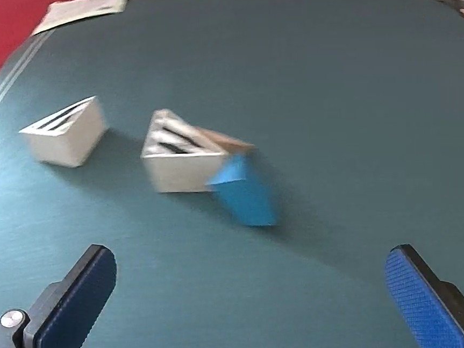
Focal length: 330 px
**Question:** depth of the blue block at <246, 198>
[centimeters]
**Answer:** 16 centimeters

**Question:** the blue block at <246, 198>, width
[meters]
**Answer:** 0.02 meters

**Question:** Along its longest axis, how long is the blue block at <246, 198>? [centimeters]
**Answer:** 4 centimeters

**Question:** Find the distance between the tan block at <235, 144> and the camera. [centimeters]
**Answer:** 19 centimeters

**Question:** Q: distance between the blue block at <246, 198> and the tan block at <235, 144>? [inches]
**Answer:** 2 inches

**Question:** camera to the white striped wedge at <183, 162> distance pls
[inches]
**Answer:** 7 inches

